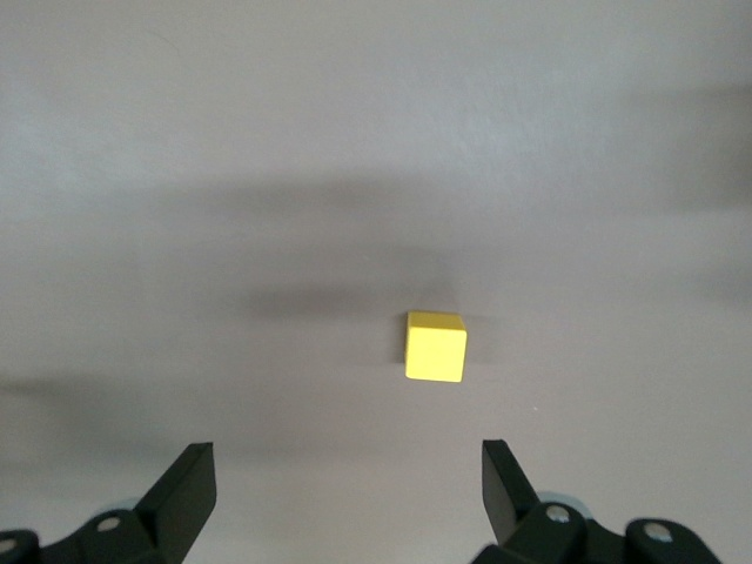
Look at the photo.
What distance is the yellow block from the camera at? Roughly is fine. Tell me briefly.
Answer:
The depth of the yellow block is 402 millimetres.
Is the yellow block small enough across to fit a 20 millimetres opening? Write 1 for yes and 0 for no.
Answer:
0
